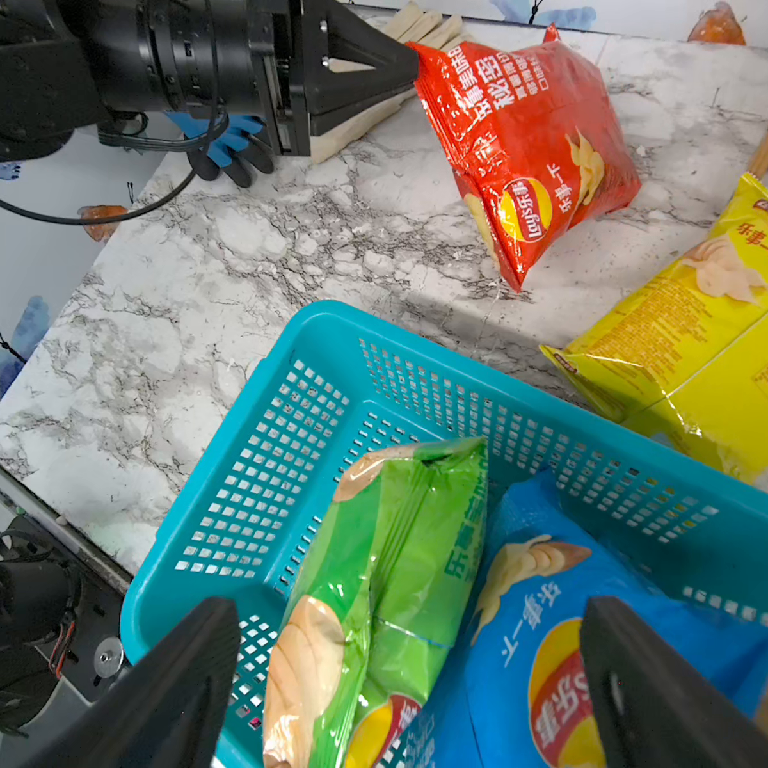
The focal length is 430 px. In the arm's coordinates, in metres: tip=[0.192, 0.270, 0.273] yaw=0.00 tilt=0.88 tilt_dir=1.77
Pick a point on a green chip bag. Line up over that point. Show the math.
Green chip bag: at (392, 561)
Spot straight below the gripper: (448, 603)
Error right in the image ≈ -0.022 m
Error up in the image ≈ 0.014 m
Image right, in the arm's axes = (cos(yaw), sin(yaw)) = (cos(0.00), sin(0.00)) = (1.000, 0.000)
Image up, in the arm's axes = (-sin(yaw), cos(yaw)) = (0.000, 1.000)
Move = error right × image right + error up × image up = -0.022 × (1.000, 0.000) + 0.014 × (0.000, 1.000) = (-0.022, 0.014) m
Goal = tip + move = (0.192, 0.270) + (-0.022, 0.014) = (0.170, 0.284) m
Length of the move = √((-0.022)² + 0.014²) = 0.026 m
Already lined up (within 0.02 m)? 0.026 ≥ 0.02, so no
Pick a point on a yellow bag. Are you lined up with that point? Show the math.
Yellow bag: at (755, 337)
Spot straight below the gripper: (448, 603)
Error right in the image ≈ 0.192 m
Error up in the image ≈ 0.146 m
Image right, in the arm's axes = (cos(yaw), sin(yaw)) = (cos(0.00), sin(0.00)) = (1.000, 0.000)
Image up, in the arm's axes = (-sin(yaw), cos(yaw)) = (0.000, 1.000)
Move = error right × image right + error up × image up = 0.192 × (1.000, 0.000) + 0.146 × (0.000, 1.000) = (0.192, 0.146) m
Goal = tip + move = (0.192, 0.270) + (0.192, 0.146) = (0.384, 0.416) m
Length of the move = √(0.192² + 0.146²) = 0.241 m
Lined up (within 0.02 m)? 0.241 ≥ 0.02, so no
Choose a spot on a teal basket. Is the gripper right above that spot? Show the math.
Teal basket: at (354, 388)
Spot straight below the gripper: (448, 603)
Error right in the image ≈ -0.102 m
Error up in the image ≈ 0.154 m
Image right, in the arm's axes = (cos(yaw), sin(yaw)) = (cos(0.00), sin(0.00)) = (1.000, 0.000)
Image up, in the arm's axes = (-sin(yaw), cos(yaw)) = (0.000, 1.000)
Move = error right × image right + error up × image up = -0.102 × (1.000, 0.000) + 0.154 × (0.000, 1.000) = (-0.102, 0.154) m
Goal = tip + move = (0.192, 0.270) + (-0.102, 0.154) = (0.090, 0.424) m
Length of the move = √((-0.102)² + 0.154²) = 0.185 m
Lined up (within 0.02 m)? 0.185 ≥ 0.02, so no
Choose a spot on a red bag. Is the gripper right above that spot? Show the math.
Red bag: at (520, 110)
Spot straight below the gripper: (448, 603)
Error right in the image ≈ 0.051 m
Error up in the image ≈ 0.254 m
Image right, in the arm's axes = (cos(yaw), sin(yaw)) = (cos(0.00), sin(0.00)) = (1.000, 0.000)
Image up, in the arm's axes = (-sin(yaw), cos(yaw)) = (0.000, 1.000)
Move = error right × image right + error up × image up = 0.051 × (1.000, 0.000) + 0.254 × (0.000, 1.000) = (0.051, 0.254) m
Goal = tip + move = (0.192, 0.270) + (0.051, 0.254) = (0.243, 0.524) m
Length of the move = √(0.051² + 0.254²) = 0.259 m
Lined up (within 0.02 m)? 0.259 ≥ 0.02, so no
